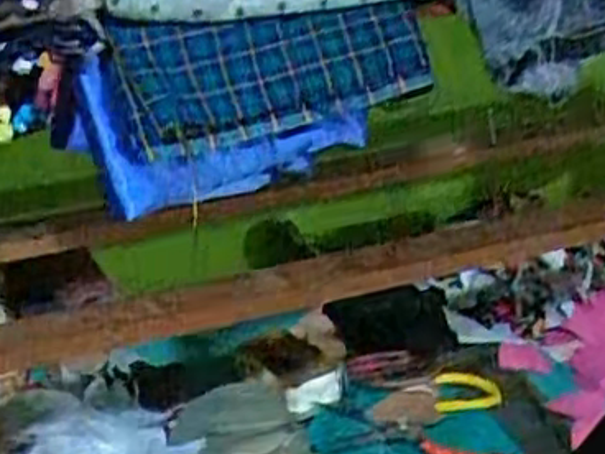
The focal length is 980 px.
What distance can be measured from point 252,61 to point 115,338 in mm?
246

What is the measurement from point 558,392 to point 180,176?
568 mm

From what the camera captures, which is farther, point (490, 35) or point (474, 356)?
point (474, 356)

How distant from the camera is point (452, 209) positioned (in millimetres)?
1211

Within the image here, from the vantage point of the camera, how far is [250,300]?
2.599 ft

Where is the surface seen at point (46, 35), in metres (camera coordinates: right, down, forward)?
(-0.146, -0.109, 0.551)

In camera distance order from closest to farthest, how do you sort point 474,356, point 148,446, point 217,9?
point 217,9
point 148,446
point 474,356

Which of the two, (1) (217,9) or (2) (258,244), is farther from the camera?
(2) (258,244)

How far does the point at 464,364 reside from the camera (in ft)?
3.471

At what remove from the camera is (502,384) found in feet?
3.388

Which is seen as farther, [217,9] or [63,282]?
[63,282]

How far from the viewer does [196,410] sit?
3.140 feet

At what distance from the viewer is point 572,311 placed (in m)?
1.102

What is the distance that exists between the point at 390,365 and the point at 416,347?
41mm

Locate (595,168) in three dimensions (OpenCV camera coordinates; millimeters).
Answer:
(309, -62, 1063)

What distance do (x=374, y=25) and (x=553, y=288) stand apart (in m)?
0.551

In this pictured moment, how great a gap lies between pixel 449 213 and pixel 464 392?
270 millimetres

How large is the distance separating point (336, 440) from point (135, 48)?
47.4 cm

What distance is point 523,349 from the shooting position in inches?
42.85

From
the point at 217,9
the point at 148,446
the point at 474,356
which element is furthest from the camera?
the point at 474,356

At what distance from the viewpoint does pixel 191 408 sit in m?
0.960

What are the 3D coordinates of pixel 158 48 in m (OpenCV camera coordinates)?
(-0.090, -0.112, 0.613)

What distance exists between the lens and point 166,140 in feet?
2.009
